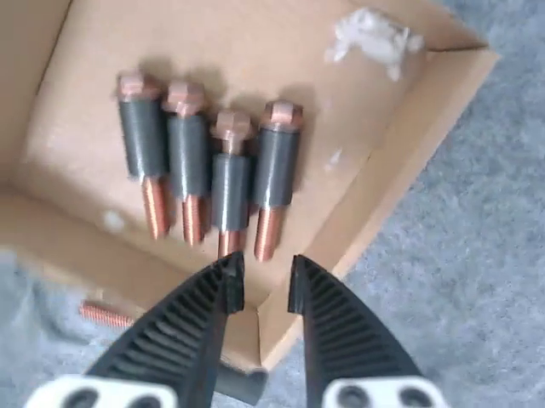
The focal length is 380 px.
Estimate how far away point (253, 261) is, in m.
0.19
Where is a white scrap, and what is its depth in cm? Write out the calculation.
Location: (370, 35)
Edges: (335, 29), (410, 53)
Size in the image = sqrt((410 - 335)^2 + (53 - 29)^2) = 79 px
Real size ≈ 3.2 cm
Distance = focal length * real size / size in the image = 380 * 3.2 / 79 = 15.4 cm
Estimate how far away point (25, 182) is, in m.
0.18
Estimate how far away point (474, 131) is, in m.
0.18
